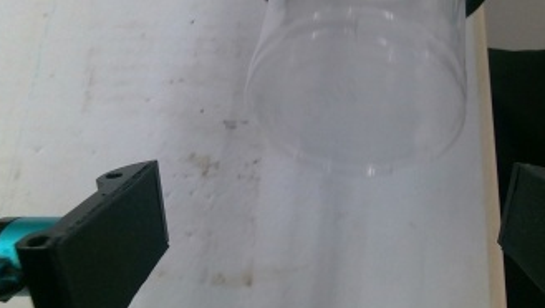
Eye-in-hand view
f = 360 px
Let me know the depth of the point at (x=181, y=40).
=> 26.1cm
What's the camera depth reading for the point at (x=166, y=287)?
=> 21.4cm
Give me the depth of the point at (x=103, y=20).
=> 27.0cm
